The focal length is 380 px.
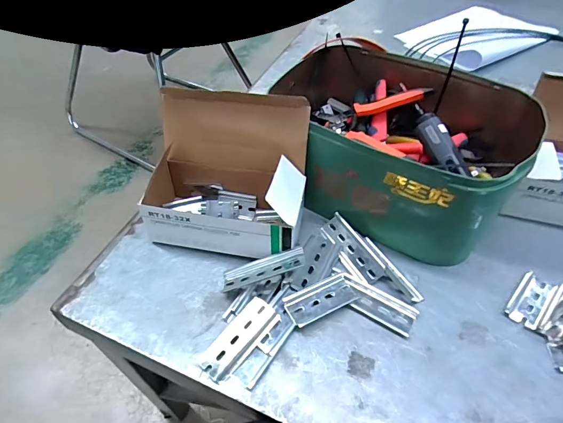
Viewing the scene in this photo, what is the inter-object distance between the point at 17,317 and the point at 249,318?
0.794 m

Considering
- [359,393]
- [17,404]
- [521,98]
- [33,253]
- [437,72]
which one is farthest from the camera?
[33,253]

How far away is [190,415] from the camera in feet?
2.414

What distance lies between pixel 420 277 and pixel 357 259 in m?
0.073

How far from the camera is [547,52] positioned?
2.571ft

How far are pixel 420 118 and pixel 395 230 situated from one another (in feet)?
0.544

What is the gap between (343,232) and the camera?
19.19 inches

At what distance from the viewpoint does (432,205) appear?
0.411m

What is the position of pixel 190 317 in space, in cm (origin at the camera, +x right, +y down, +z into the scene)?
(-10.2, 11.9, 41.5)

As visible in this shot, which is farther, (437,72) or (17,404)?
(17,404)

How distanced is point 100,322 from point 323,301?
0.249 meters

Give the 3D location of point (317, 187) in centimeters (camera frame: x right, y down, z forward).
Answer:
(4.6, -3.1, 49.5)

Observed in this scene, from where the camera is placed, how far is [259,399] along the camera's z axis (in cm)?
36.0

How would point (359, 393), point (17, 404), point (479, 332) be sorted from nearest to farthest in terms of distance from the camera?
point (359, 393)
point (479, 332)
point (17, 404)

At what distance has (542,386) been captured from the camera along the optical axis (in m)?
0.379

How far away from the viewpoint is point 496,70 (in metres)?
0.772

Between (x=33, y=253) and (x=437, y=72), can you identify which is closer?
(x=437, y=72)

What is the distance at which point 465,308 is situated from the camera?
432 millimetres

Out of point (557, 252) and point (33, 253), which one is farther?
point (33, 253)

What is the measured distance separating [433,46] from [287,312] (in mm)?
684

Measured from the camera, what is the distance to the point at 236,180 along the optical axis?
19.61 inches

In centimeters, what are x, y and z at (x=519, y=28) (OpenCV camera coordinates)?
(54.3, -42.0, 90.8)

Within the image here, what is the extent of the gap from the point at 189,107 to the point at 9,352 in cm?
77.9
